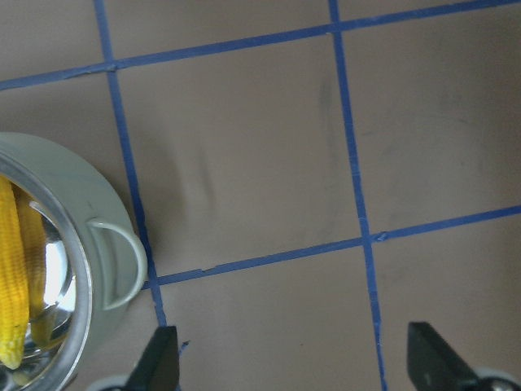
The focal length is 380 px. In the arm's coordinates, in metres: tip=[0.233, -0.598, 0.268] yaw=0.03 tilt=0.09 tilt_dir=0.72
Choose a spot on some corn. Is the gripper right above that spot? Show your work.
Corn: pixel (13, 273)
Spot straight below the gripper: (258, 237)
Error right in the image ≈ -0.225 m
Error up in the image ≈ -0.014 m
Image right, in the arm's axes = (cos(yaw), sin(yaw)) = (cos(0.03), sin(0.03)) = (1.000, 0.030)
Image up, in the arm's axes = (-sin(yaw), cos(yaw)) = (-0.030, 1.000)
Move = error right · image right + error up · image up = -0.225 · (1.000, 0.030) + (-0.014) · (-0.030, 1.000) = (-0.225, -0.021) m
New position = tip + move = (0.233, -0.598) + (-0.225, -0.021) = (0.008, -0.619) m
Length of the move = √((-0.225)² + (-0.021)²) = 0.226 m
Lined up (within 0.02 m)? 0.226 ≥ 0.02, so no
